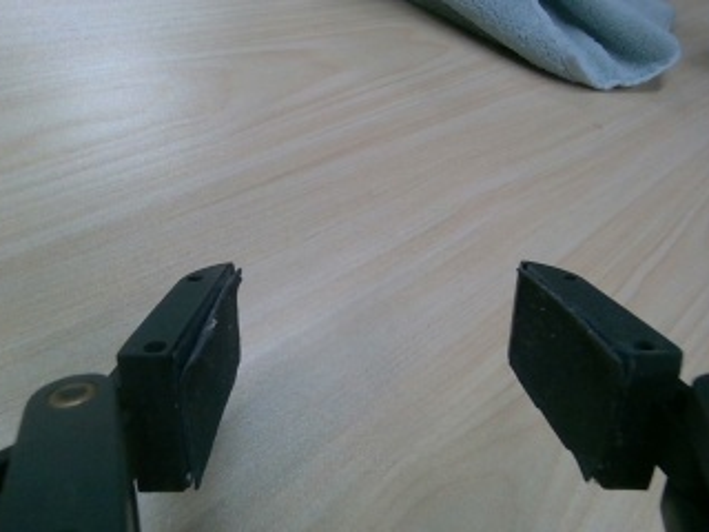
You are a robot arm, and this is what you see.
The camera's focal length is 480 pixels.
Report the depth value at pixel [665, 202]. 0.263 meters
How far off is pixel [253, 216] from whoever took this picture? 0.171 meters
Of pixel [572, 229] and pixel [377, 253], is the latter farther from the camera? No
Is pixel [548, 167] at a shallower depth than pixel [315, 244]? No
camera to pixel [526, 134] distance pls 0.258 meters
